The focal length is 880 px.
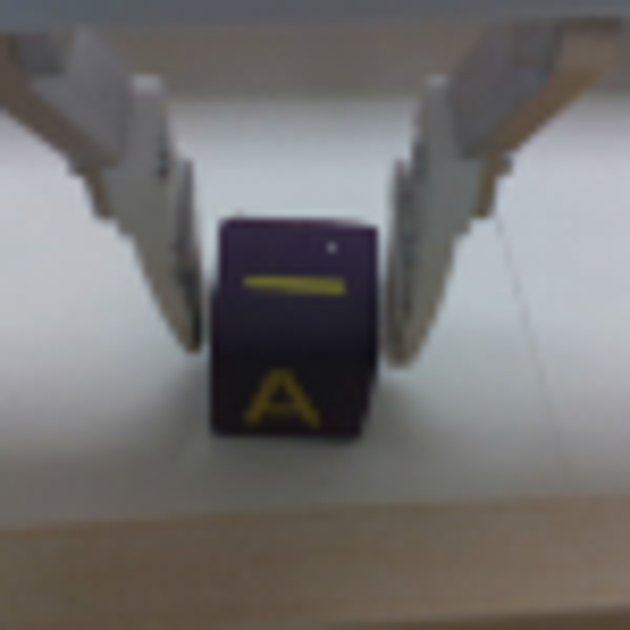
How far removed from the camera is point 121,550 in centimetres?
10.9

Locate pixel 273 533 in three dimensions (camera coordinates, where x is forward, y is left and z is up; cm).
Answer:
(11.1, 0.5, -2.7)

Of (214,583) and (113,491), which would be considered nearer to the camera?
(214,583)

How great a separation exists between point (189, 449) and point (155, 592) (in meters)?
0.087

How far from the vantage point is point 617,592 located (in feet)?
0.359

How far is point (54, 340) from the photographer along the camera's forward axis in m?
0.206

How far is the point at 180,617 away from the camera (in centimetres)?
10.4

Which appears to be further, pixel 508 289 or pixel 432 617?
pixel 508 289

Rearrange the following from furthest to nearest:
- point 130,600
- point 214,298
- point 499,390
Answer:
point 499,390
point 214,298
point 130,600

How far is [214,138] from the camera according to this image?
0.249m

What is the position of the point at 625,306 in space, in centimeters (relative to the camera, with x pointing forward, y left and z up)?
(22.5, -7.9, 0.2)

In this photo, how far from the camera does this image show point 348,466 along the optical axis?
193 millimetres

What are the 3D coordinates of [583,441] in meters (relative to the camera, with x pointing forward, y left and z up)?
(0.201, -0.061, -0.029)

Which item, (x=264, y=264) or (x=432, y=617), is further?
(x=264, y=264)

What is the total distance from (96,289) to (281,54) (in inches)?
4.05

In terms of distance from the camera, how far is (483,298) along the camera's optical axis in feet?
0.731

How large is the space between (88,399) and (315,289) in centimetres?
6.1

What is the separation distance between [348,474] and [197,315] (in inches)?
1.93

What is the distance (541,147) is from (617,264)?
0.045 metres

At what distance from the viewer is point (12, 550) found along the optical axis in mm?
109

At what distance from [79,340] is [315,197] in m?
0.074

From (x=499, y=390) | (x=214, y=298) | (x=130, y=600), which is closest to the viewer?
(x=130, y=600)

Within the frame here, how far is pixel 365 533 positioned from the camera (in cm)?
11.3
